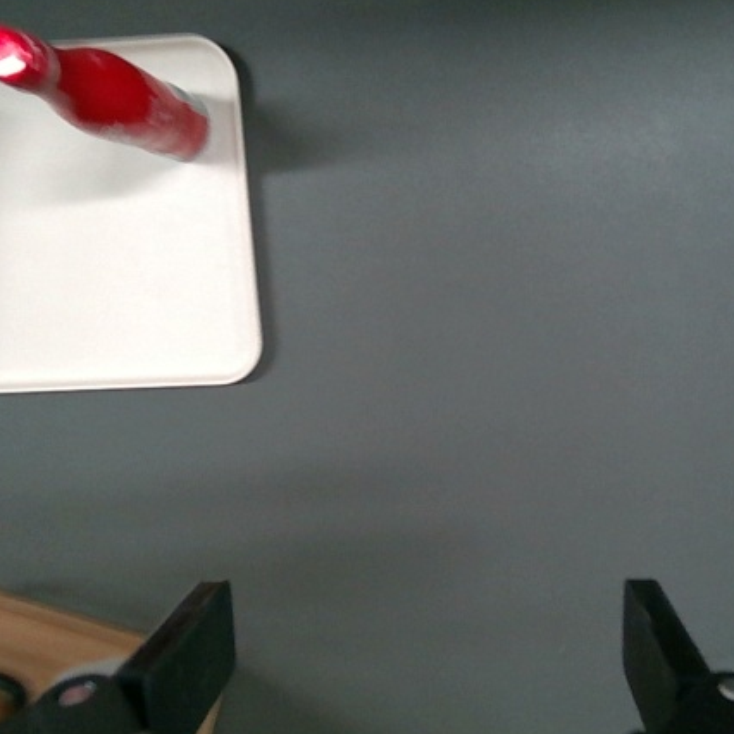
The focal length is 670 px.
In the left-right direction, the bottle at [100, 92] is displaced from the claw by 19.3 cm to the left.
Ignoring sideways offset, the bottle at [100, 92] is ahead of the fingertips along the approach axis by 23.5 cm.
